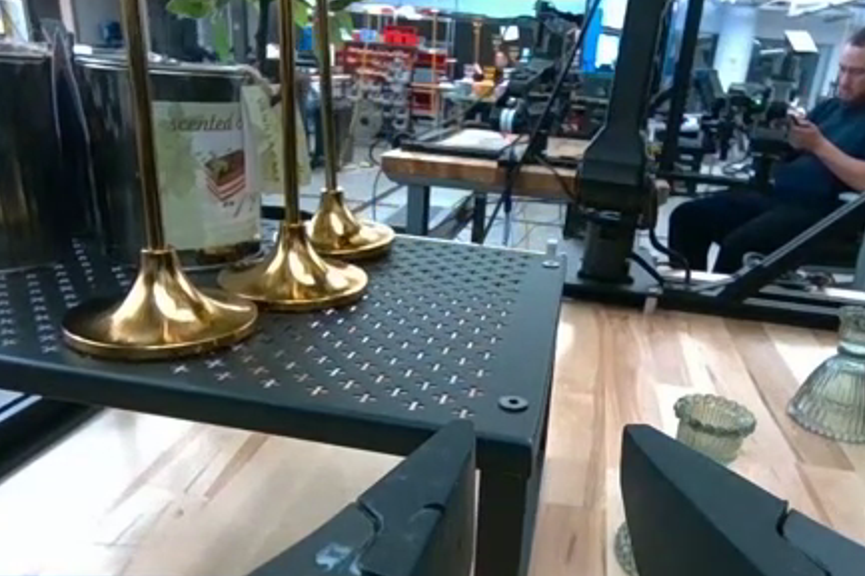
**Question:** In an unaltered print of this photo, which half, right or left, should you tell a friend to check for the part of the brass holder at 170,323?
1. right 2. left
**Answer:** 2

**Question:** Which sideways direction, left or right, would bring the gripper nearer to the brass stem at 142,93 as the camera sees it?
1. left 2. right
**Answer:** 1

